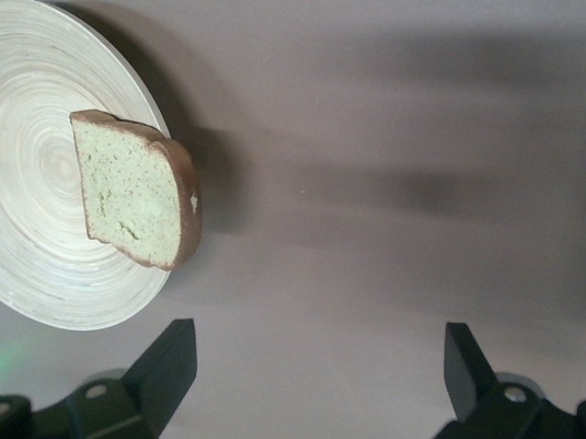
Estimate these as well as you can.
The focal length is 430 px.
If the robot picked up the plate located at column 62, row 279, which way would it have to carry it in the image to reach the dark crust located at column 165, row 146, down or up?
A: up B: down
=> A: up
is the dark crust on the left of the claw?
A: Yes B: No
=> A: Yes
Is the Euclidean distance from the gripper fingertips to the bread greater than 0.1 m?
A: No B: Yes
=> B: Yes
